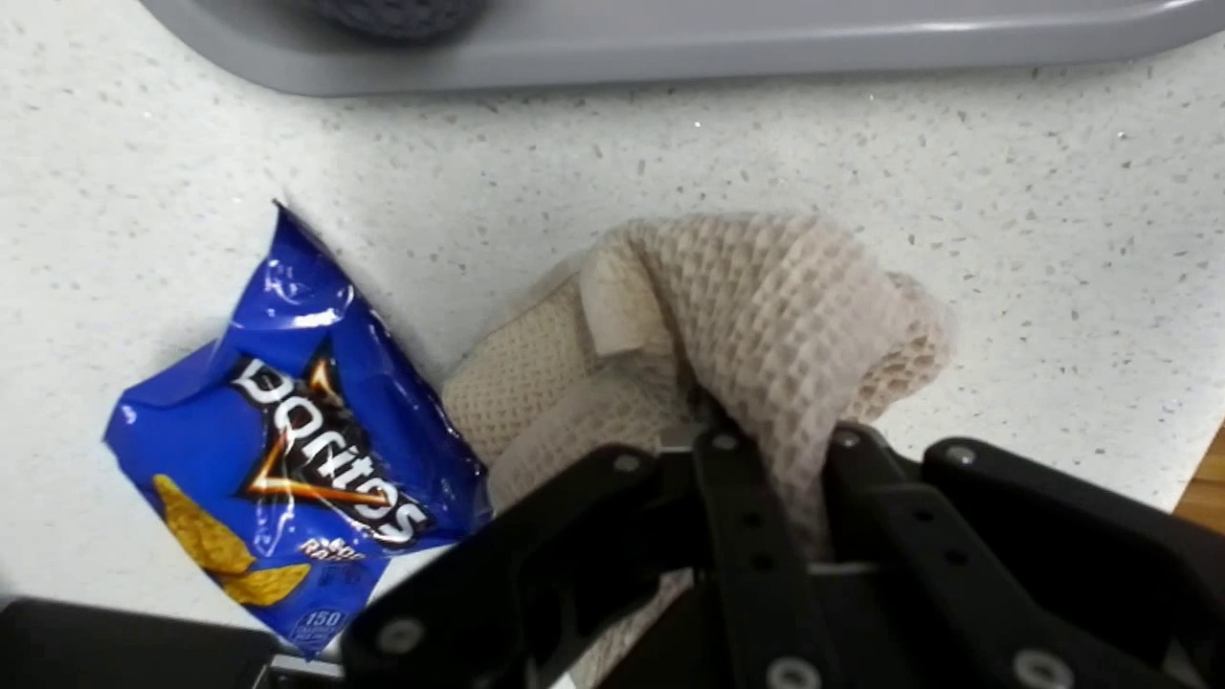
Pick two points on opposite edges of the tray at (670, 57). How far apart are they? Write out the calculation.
Actual span ≈ 24.6 cm
Opposite edges: (192, 48), (1170, 48)
Apparent span = 1170 - 192 = 978 px
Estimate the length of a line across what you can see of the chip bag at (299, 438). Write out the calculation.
Actual span ≈ 10.6 cm
Opposite edges: (177, 540), (401, 355)
Apparent span = √((401 - 177)² + (540 - 355)²) = 291 px
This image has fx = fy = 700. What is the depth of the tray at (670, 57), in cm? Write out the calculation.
Depth = focal length × actual span / apparent span = 700 × 24.6 / 978 = 17.6 cm
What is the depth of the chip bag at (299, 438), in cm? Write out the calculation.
Depth = focal length × actual span / apparent span = 700 × 10.6 / 291 = 25.5 cm
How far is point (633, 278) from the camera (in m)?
0.159
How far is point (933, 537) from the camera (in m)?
0.091
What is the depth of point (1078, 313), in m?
0.213
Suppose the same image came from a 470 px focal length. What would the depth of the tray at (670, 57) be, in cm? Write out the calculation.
Depth = focal length × actual span / apparent span = 470 × 24.6 / 978 = 11.8 cm
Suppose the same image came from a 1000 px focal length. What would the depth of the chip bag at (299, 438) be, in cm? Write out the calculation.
Depth = focal length × actual span / apparent span = 1000 × 10.6 / 291 = 36.4 cm
